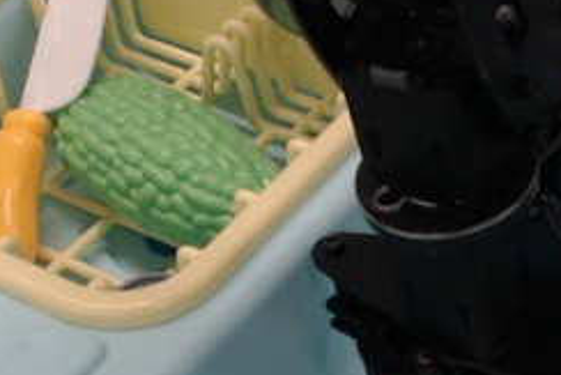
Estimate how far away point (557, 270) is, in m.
0.326
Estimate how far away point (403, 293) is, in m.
0.325
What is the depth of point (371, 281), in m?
0.346
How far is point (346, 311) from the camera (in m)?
0.367
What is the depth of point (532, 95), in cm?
27.8
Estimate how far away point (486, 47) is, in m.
0.256
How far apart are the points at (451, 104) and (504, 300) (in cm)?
5.8
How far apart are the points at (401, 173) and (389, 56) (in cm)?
2.8
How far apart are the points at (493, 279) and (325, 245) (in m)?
0.067
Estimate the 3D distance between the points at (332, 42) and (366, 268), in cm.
7.7
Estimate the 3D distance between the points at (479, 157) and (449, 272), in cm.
3.2
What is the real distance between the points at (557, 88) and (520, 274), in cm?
4.6
